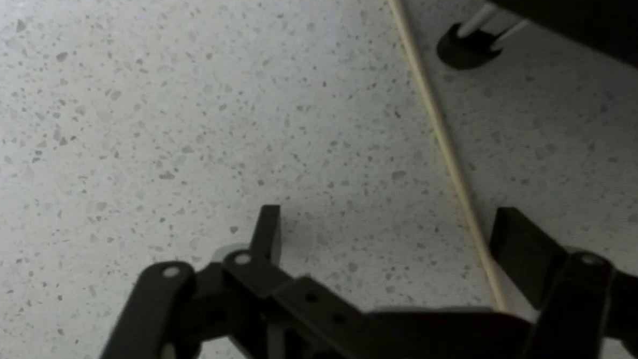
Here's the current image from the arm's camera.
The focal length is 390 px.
[request] Say the depth of the thin pale wooden chopstick seen at <444, 135>.
[reply] Approximately 0.161 m.
[request] Say the depth of pixel <261, 70>.
[reply] Roughly 0.160 m.
[request] What depth would a depth sensor at the camera report for pixel <353, 296>?
[reply] 0.163 m from the camera.
[request] Estimate depth: pixel <425, 107>.
[reply] Pixel <425, 107> sits about 0.161 m away.
[request] distance from camera to pixel <143, 34>?
[reply] Around 0.159 m.
